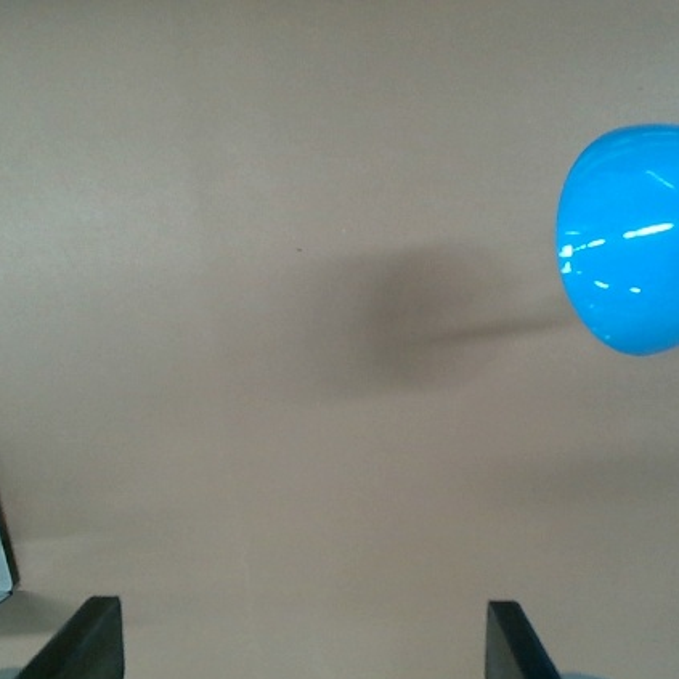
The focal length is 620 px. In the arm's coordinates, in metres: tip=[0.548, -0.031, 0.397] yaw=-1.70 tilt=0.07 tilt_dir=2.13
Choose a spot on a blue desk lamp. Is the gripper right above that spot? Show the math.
Blue desk lamp: pixel (676, 220)
Going straight down, the gripper lands at: (359, 381)
Gap right in the image ≈ 0.151 m
Gap up in the image ≈ 0.113 m
Image right, in the arm's axes = (cos(yaw), sin(yaw)) = (cos(-1.70), sin(-1.70)) = (-0.129, -0.992)
Image up, in the arm's axes = (-sin(yaw), cos(yaw)) = (0.992, -0.129)
Move = gap right × image right + gap up × image up = 0.151 × (-0.129, -0.992) + 0.113 × (0.992, -0.129) = (0.093, -0.164) m
Goal = tip + move = (0.548, -0.031) + (0.093, -0.164) = (0.641, -0.195) m
Distance to move = √(0.093² + (-0.164)²) = 0.189 m
Lined up (within 0.02 m)? 0.189 ≥ 0.02, so no
